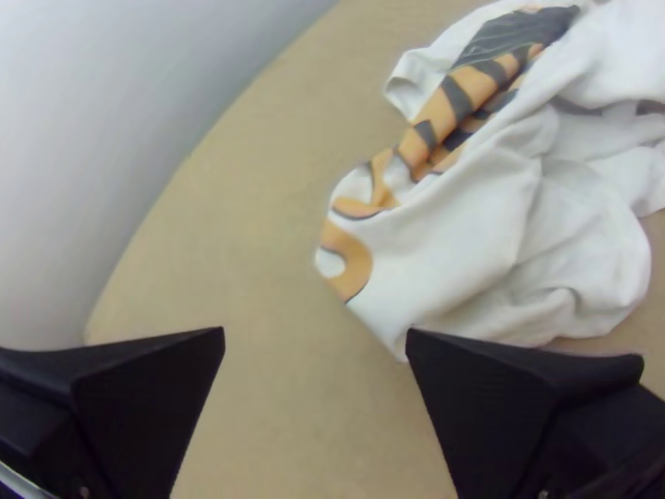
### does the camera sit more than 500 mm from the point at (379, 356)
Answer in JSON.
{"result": false}

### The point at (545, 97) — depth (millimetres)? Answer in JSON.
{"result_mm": 143}

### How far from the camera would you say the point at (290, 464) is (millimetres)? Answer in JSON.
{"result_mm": 221}

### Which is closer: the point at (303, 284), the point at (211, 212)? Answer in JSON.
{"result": "point at (303, 284)"}

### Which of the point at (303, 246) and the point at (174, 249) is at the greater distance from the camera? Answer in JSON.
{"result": "point at (174, 249)"}

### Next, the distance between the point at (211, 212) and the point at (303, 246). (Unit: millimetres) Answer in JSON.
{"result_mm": 157}

